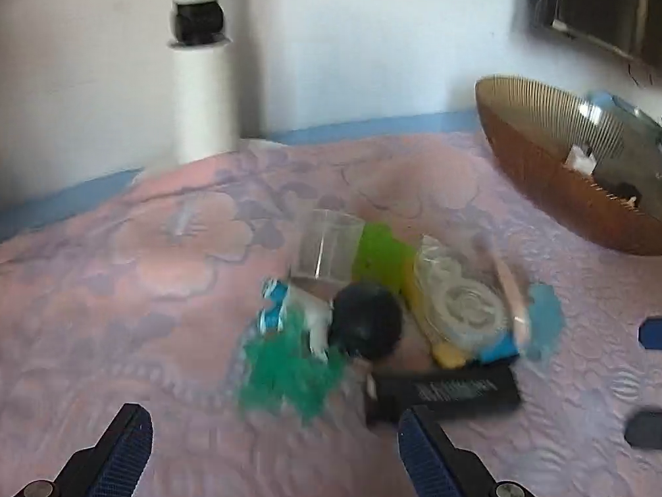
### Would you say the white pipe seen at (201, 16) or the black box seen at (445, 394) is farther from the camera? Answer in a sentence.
The white pipe is the farther one.

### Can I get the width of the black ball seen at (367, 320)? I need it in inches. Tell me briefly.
Something like 1.3 inches.

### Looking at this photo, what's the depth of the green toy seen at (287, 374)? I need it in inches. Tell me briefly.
Depth: 7.2 inches.

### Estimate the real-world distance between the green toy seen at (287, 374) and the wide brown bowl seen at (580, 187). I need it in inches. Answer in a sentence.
My estimate is 9.0 inches.

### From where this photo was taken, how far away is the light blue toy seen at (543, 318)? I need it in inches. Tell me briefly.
7.4 inches.

